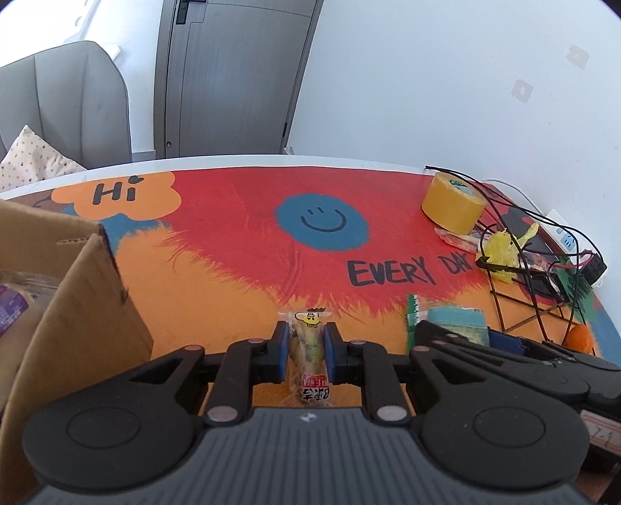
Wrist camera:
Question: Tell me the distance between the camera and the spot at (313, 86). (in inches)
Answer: 55.3 inches.

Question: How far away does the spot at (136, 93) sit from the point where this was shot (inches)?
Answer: 46.9 inches.

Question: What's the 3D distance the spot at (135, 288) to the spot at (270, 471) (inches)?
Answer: 7.0 inches.

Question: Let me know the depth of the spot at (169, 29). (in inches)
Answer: 39.6 inches.

